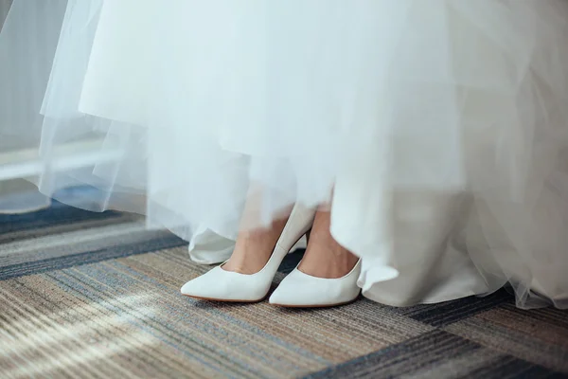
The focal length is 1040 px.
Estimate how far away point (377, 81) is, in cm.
128.0
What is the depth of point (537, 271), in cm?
140.0
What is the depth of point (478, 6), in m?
1.336
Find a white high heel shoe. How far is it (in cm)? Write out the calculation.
Pixel: (253, 281)
Endpoints: (206, 299), (314, 216)
Span in pixels = sqrt((314 - 206)^2 + (299 - 216)^2) = 136 px
Real span: about 19.0 cm
Depth = focal length * real span / span in pixels = 1040 * 19.0 / 136 = 145.3 cm
